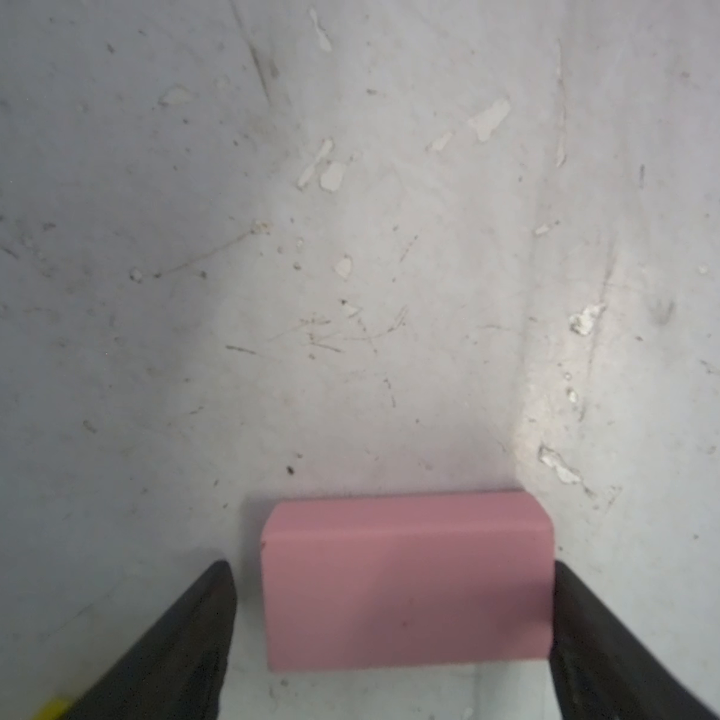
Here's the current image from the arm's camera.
(1) Give the two-axis move, ignoring depth, that centers the gripper on the pink block located at (419, 578). Report lengths in millimetres. Roughly is fine. Say it as you would aloud.
Solution: seven millimetres to the right, eleven millimetres up
